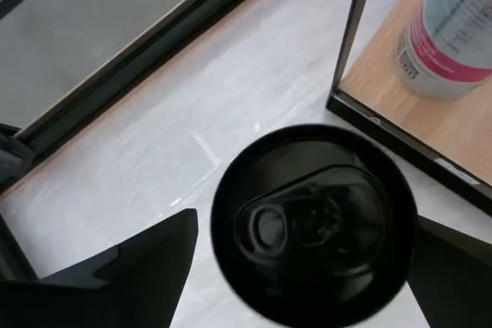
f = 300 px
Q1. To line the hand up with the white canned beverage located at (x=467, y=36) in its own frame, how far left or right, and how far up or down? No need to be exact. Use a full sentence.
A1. The alignment correction needed for the white canned beverage located at (x=467, y=36) in the gripper's own frame is 8cm right and 7cm up.

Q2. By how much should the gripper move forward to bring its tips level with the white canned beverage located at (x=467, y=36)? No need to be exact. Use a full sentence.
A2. The forward distance from the fingertips along the tool axis to the white canned beverage located at (x=467, y=36) is 4cm.

